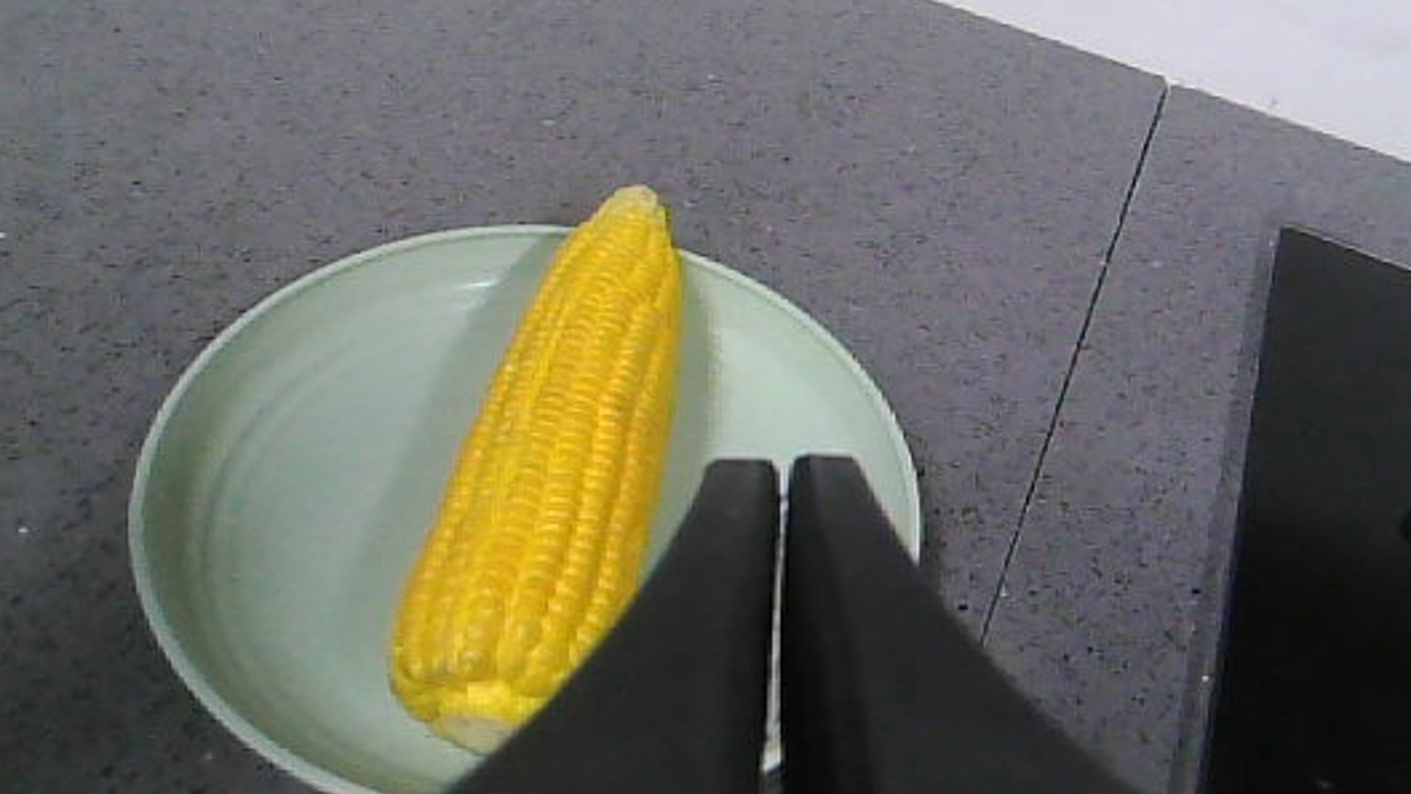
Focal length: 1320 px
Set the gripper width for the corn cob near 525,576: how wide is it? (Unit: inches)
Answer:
Approximately 1.9 inches
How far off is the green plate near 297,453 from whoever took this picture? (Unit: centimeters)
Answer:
Approximately 35.1 centimeters
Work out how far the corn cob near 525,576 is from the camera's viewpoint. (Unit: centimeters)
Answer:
Approximately 28.7 centimeters
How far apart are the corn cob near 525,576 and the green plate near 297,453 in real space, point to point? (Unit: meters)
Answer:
Approximately 0.099 meters
